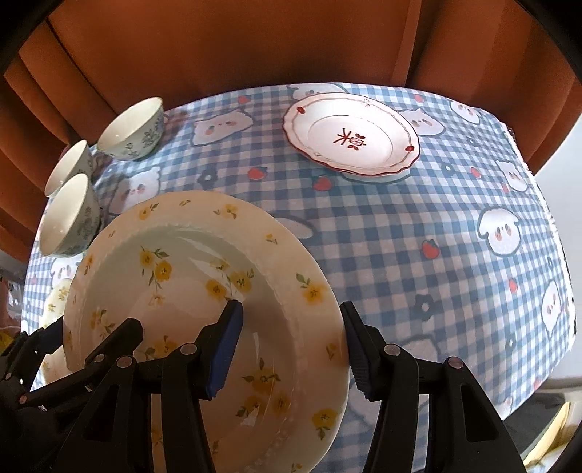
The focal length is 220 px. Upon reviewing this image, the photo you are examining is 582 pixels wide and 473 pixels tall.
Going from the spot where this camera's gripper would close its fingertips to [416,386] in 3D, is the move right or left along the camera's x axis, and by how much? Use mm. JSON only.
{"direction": "right", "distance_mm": 40}

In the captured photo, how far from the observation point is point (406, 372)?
6.0 centimetres

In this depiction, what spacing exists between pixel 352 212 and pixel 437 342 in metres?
0.164

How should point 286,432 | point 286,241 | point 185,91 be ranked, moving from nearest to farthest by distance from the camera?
point 286,432 < point 286,241 < point 185,91

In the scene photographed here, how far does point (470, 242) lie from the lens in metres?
0.210

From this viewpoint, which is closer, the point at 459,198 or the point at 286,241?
the point at 286,241

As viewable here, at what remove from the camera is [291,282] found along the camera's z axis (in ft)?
0.347

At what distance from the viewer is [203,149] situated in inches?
11.11

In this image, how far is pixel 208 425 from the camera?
0.313 feet

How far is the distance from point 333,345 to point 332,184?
0.195 m

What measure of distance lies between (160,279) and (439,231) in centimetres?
27.8

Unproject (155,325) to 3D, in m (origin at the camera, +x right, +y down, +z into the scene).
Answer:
(-0.092, 0.051, 0.127)

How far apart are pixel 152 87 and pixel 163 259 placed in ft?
1.270

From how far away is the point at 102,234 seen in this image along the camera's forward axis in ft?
0.415

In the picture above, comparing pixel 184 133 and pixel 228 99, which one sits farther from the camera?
pixel 228 99

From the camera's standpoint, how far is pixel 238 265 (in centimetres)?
12.1

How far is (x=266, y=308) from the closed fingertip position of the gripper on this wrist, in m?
0.025

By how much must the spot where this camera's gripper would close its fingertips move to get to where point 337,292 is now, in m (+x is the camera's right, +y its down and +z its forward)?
(0.042, 0.003, 0.070)

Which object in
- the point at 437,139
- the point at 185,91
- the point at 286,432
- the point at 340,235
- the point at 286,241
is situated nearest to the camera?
the point at 286,432

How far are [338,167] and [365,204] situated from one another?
0.052 m

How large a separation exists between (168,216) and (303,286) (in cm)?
9.4

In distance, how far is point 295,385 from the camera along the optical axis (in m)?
0.086

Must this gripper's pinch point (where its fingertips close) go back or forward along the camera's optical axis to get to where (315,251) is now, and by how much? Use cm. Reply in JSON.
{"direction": "forward", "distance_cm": 8.6}

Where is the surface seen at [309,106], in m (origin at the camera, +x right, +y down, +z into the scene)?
(0.028, -0.200, 0.268)

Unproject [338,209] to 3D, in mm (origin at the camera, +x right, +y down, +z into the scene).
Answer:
(52, -42, 232)

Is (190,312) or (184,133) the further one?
(184,133)

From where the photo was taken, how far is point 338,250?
215 millimetres
